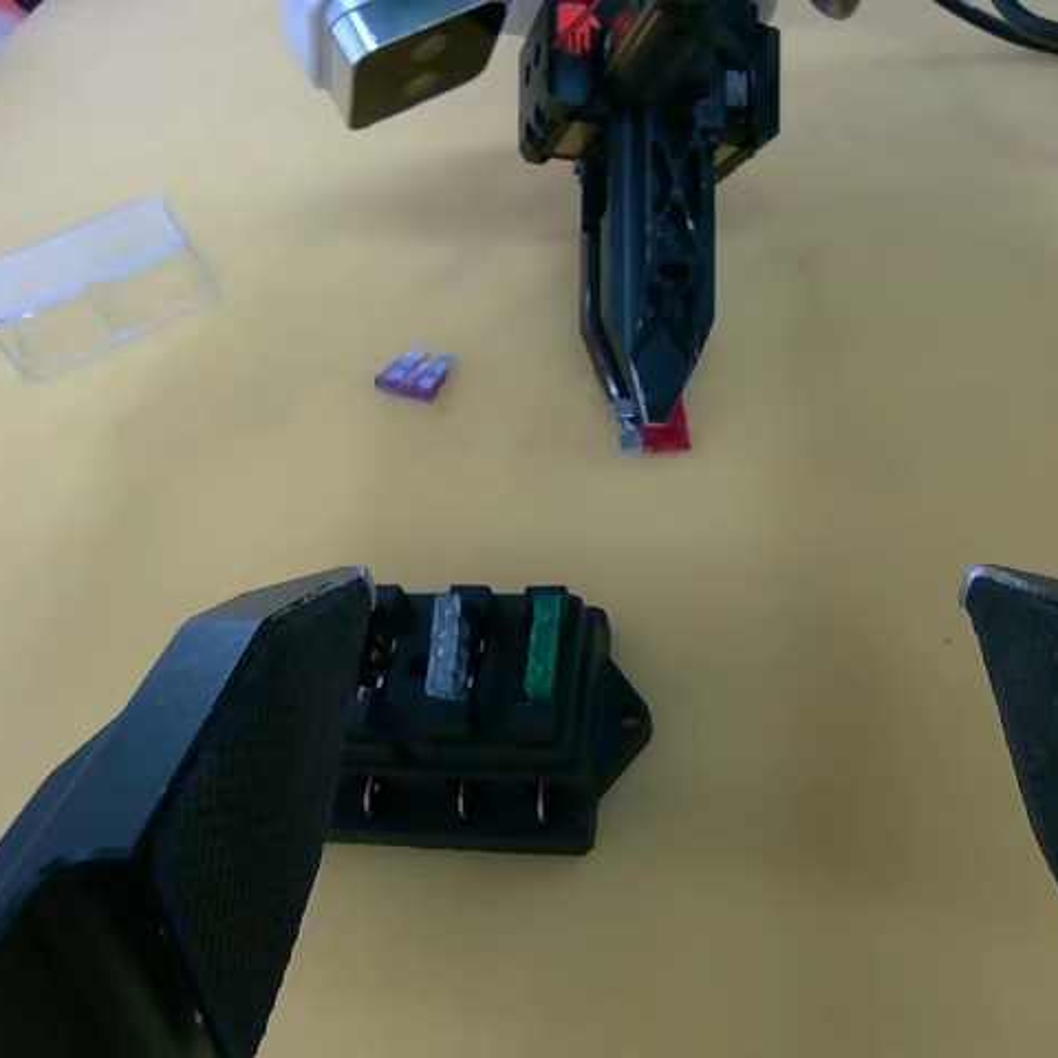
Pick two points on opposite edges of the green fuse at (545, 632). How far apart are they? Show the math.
True span ~ 2.1 cm
Endpoints: (538, 702), (549, 593)
Apparent span = sqrt((549 - 538)**2 + (702 - 593)**2) = 110 px
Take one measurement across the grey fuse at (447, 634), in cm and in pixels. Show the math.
True span ~ 2.1 cm
Endpoints: (445, 702), (449, 594)
Apparent span = sqrt((449 - 445)**2 + (702 - 594)**2) = 108 px
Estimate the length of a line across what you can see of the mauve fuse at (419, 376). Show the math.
True span ~ 2.0 cm
Endpoints: (380, 373), (446, 379)
Apparent span = sqrt((446 - 380)**2 + (379 - 373)**2) = 66 px
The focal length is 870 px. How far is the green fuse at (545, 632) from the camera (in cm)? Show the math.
Distance from the camera = focal length * true span / apparent span = 870 * 2.1 / 110 = 16.6 cm
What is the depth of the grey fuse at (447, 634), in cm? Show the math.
Distance from the camera = focal length * true span / apparent span = 870 * 2.1 / 108 = 16.9 cm
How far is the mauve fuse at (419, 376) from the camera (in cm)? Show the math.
Distance from the camera = focal length * true span / apparent span = 870 * 2.0 / 66 = 26.4 cm
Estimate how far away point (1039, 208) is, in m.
0.26
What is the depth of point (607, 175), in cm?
22.1
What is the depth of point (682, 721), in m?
0.18
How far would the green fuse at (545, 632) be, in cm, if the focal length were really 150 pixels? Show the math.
Distance from the camera = focal length * true span / apparent span = 150 * 2.1 / 110 = 2.9 cm
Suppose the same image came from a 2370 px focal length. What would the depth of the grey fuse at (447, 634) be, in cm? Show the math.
Distance from the camera = focal length * true span / apparent span = 2370 * 2.1 / 108 = 46.1 cm
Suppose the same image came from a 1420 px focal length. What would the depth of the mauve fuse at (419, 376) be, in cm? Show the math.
Distance from the camera = focal length * true span / apparent span = 1420 * 2.0 / 66 = 43.0 cm
